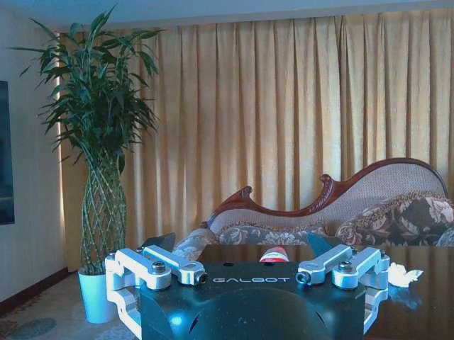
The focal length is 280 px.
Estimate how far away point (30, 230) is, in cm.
231.8
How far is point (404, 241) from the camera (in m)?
1.634
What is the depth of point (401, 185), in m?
1.868
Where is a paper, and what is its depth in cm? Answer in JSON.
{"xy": [400, 277], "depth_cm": 55.5}
